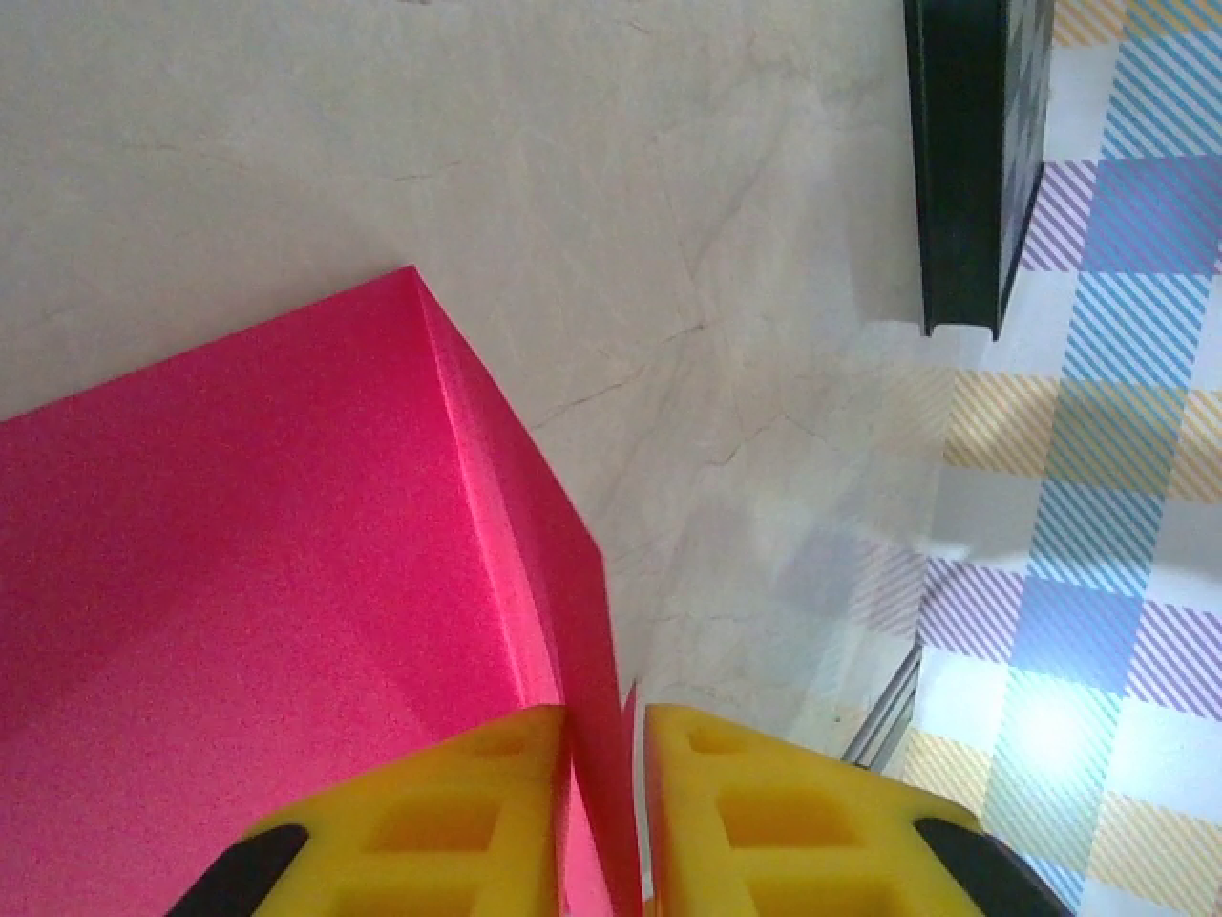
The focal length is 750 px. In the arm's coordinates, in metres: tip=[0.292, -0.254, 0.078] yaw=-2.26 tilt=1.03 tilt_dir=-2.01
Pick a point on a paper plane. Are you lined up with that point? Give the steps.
Paper plane: at (249, 612)
Going straight down, the gripper lands at: (303, 633)
Error right in the image ≈ -0.009 m
Error up in the image ≈ 0.007 m
Image right, in the arm's axes = (cos(yaw), sin(yaw)) = (cos(-2.26), sin(-2.26)) = (-0.636, -0.772)
Image up, in the arm's axes = (-sin(yaw), cos(yaw)) = (0.772, -0.636)
Move = error right × image right + error up × image up = -0.009 × (-0.636, -0.772) + 0.007 × (0.772, -0.636) = (0.011, 0.002) m
New position = tip + move = (0.292, -0.254) + (0.011, 0.002) = (0.303, -0.252) m
Distance to move = √(0.011² + 0.002²) = 0.011 m
Lined up (within 0.02 m)? 0.011 < 0.02, so yes
